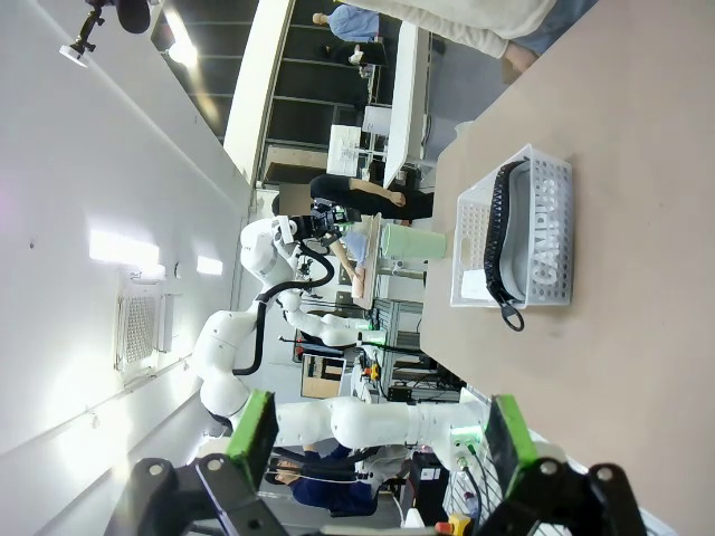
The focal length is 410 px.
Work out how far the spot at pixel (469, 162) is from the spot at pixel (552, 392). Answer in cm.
They're about 82.7 cm apart.
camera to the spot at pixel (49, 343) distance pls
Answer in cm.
Estimated at 246.8 cm.
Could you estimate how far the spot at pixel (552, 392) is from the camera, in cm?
About 60.5 cm.
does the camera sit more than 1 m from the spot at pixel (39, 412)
yes
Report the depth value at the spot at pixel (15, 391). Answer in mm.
Somewhere near 2026 mm.
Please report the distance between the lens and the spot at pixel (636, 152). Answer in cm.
Looks like 37.6 cm.
